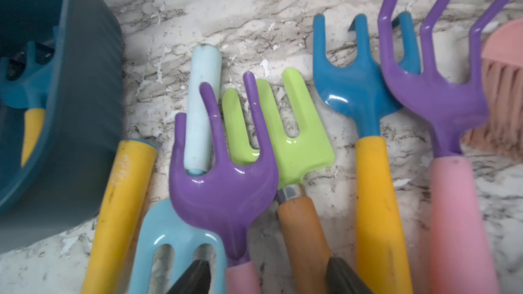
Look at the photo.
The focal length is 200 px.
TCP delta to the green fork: Right by 3 centimetres, then up by 3 centimetres, then forward by 6 centimetres.
